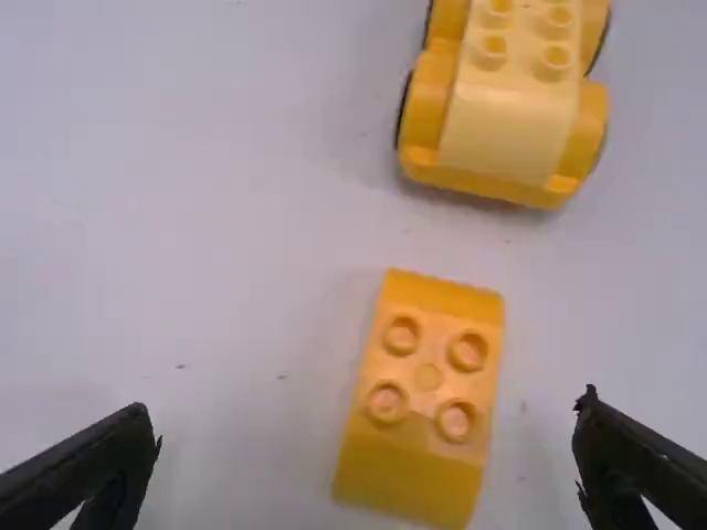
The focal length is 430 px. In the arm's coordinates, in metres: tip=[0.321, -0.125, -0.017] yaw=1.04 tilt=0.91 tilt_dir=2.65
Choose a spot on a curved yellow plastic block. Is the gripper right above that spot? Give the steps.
Curved yellow plastic block: at (428, 415)
Spot straight below the gripper: (365, 425)
Error right in the image: about 0.014 m
Error up in the image: about 0.002 m
Image right, in the arm's axes = (cos(yaw), sin(yaw)) = (cos(1.04), sin(1.04)) = (0.506, 0.862)
Image up, in the arm's axes = (-sin(yaw), cos(yaw)) = (-0.862, 0.506)
Move = error right * image right + error up * image up = 0.014 * (0.506, 0.862) + 0.002 * (-0.862, 0.506) = (0.005, 0.013) m
Target = tip + move = (0.321, -0.125) + (0.005, 0.013) = (0.326, -0.112) m
Distance to move = sqrt(0.005^2 + 0.013^2) = 0.014 m
Lined up (within 0.02 m)? 0.014 < 0.02, so yes
